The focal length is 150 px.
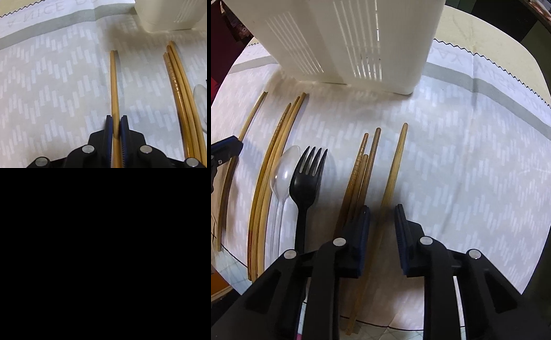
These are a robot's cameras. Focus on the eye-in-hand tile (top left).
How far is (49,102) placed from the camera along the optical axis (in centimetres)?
13.7

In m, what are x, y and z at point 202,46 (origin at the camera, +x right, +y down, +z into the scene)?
(0.118, -0.046, 0.146)

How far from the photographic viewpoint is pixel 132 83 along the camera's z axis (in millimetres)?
137

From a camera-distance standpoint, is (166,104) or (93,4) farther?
(93,4)

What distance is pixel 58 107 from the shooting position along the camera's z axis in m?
0.135

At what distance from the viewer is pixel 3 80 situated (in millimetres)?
149

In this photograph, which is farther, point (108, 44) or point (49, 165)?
point (108, 44)

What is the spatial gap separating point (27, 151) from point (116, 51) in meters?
0.136

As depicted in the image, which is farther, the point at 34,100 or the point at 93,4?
the point at 93,4

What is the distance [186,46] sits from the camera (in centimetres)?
14.7

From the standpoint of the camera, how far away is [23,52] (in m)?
0.158

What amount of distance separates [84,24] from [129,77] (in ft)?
0.267

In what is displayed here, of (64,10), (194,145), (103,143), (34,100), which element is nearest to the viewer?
(103,143)

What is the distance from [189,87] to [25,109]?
0.166 m

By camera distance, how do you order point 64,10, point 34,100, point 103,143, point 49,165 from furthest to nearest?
point 64,10, point 34,100, point 103,143, point 49,165

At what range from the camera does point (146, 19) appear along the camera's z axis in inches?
5.48

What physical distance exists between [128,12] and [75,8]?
0.069m

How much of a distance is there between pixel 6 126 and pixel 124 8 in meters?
0.195

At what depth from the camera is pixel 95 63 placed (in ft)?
0.480

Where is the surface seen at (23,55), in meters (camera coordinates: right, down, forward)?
(-0.095, -0.033, 0.157)

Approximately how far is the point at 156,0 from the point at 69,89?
0.373 feet

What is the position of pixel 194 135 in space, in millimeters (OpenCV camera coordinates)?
(83, 48, 114)

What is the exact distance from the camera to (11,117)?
13.4cm
